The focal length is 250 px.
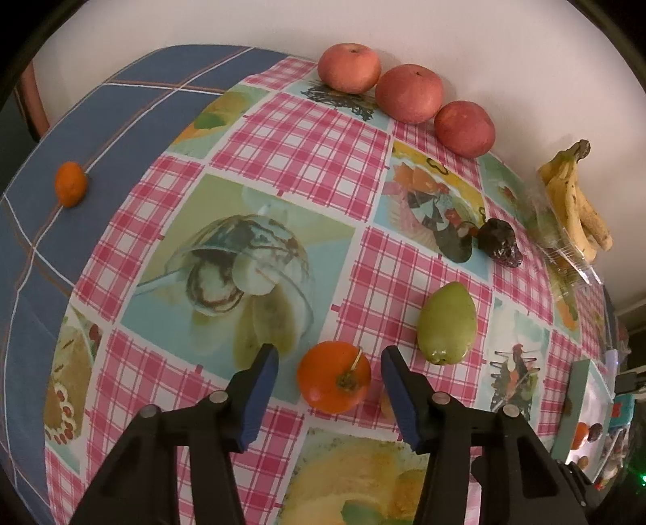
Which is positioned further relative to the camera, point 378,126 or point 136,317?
point 378,126

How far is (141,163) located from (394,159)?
0.214 meters

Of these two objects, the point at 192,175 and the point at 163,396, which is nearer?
the point at 163,396

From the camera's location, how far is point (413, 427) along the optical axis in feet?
0.201

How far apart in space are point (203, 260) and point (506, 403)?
256 mm

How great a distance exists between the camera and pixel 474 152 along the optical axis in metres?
0.222

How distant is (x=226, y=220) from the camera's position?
0.466ft

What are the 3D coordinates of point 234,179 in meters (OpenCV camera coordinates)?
(-0.064, -0.072, 0.151)

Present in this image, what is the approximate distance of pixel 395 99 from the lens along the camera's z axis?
202 millimetres

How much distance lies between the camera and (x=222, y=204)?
14.4 centimetres

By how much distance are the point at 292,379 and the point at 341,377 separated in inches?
1.45

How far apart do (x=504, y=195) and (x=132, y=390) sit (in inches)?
16.06

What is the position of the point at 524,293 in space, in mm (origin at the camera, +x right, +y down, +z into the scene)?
(197, 10, 191)

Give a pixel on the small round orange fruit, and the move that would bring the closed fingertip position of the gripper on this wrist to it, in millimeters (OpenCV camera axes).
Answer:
(334,377), offset (3, 4, -32)

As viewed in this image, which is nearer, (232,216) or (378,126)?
(232,216)

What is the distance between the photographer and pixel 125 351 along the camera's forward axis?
0.103 m

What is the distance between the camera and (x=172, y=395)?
104mm

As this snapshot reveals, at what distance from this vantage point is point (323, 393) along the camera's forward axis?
0.099 m

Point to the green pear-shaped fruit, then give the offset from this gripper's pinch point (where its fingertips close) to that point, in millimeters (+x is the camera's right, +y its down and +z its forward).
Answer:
[446,323], offset (65, -13, -7)
